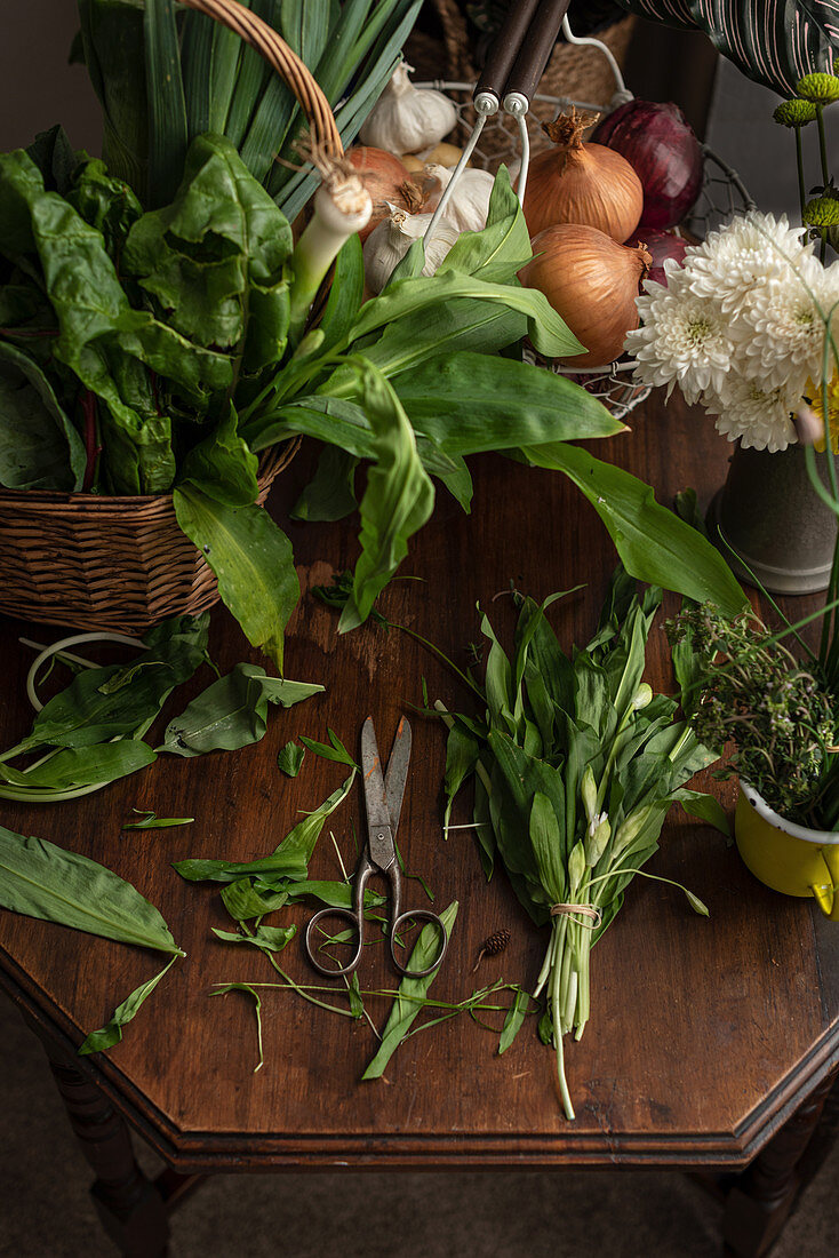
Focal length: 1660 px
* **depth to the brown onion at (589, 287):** 1.055 metres
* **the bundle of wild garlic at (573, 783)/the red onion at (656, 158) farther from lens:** The red onion
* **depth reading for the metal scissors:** 0.974 metres
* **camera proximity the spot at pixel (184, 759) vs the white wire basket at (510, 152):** The spot at pixel (184, 759)
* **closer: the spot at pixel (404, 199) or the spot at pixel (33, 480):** The spot at pixel (33, 480)
